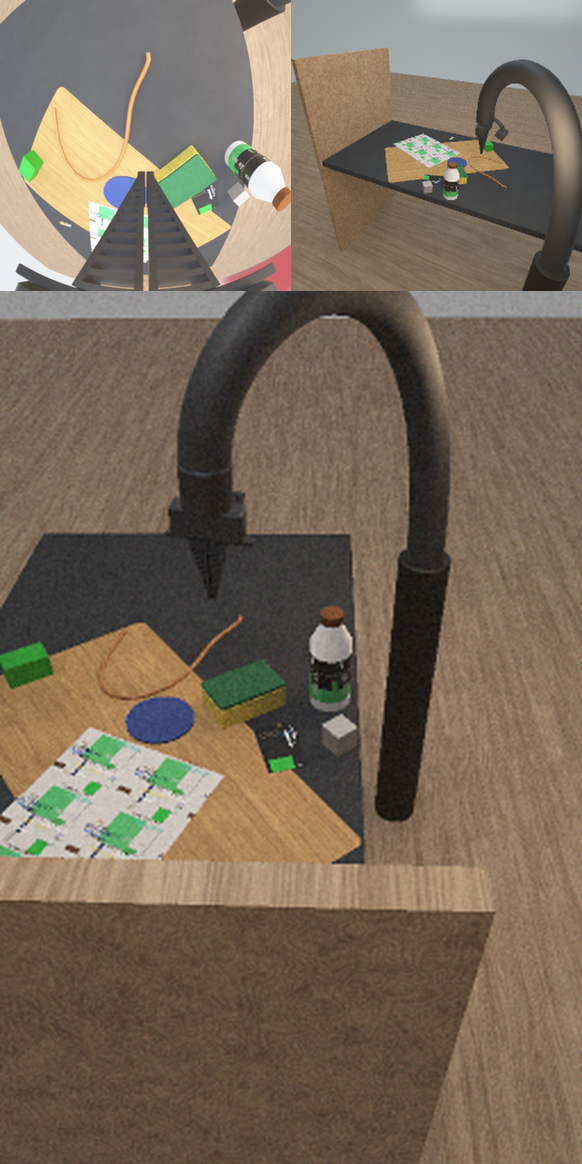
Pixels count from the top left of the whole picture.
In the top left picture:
Query: Straight-line distance, the sponge located at 184,176 to the battery located at 65,223? Say it as you would aloud.
Result: thirty-seven centimetres
Query: distance from the coaster located at 118,189 to the card located at 205,200? Say it as you would aloud.
Result: nineteen centimetres
Query: For the card located at 205,200 and the bottle located at 258,174, whose distance to the camera is larger?
Result: the card
